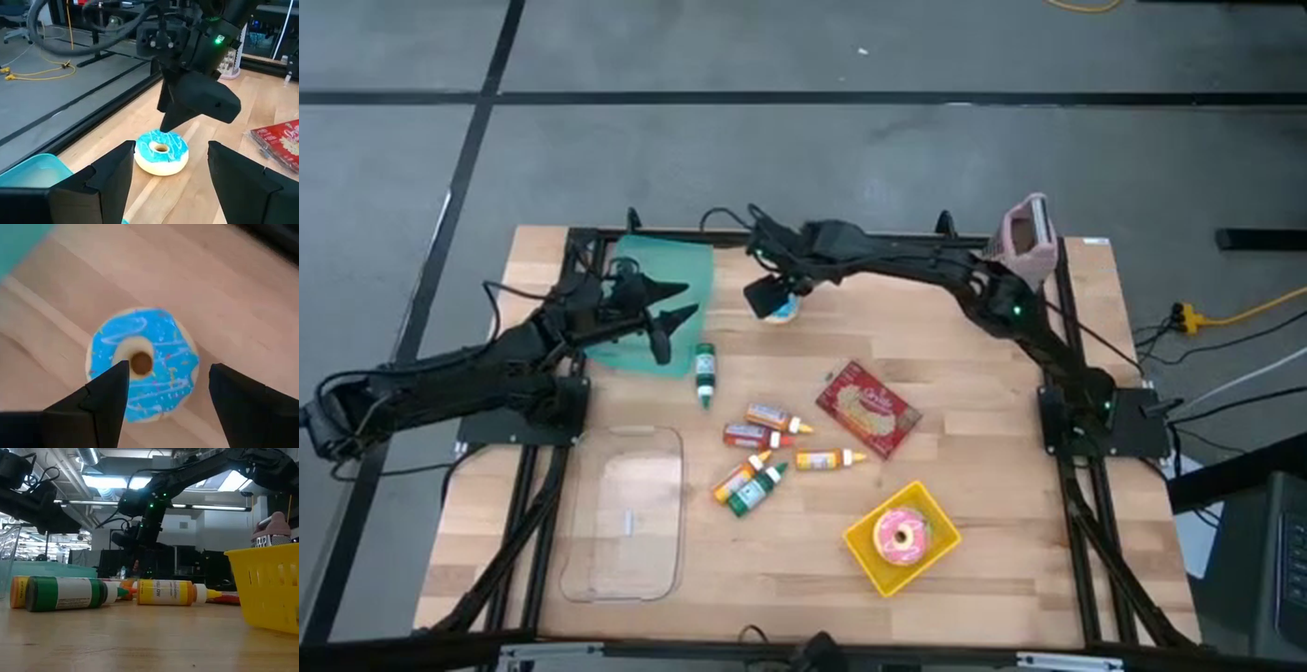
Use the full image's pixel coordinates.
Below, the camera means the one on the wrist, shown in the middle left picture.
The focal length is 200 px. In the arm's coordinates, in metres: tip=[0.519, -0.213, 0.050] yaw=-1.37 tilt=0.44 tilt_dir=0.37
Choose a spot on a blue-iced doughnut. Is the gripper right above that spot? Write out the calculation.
Blue-iced doughnut: at (142, 362)
Where the gripper would land: (170, 365)
Error right in the image ≈ -0.021 m
Error up in the image ≈ 0.002 m
Image right, in the arm's axes = (cos(yaw), sin(yaw)) = (cos(-1.37), sin(-1.37)) = (0.199, -0.980)
Image up, in the arm's axes = (-sin(yaw), cos(yaw)) = (0.980, 0.199)
Move = error right · image right + error up · image up = -0.021 · (0.199, -0.980) + 0.002 · (0.980, 0.199) = (-0.002, 0.021) m
New position = tip + move = (0.519, -0.213) + (-0.002, 0.021) = (0.517, -0.192) m
Length of the move = √((-0.002)² + 0.021²) = 0.021 m
Lined up (within 0.02 m)? 0.021 ≥ 0.02, so no
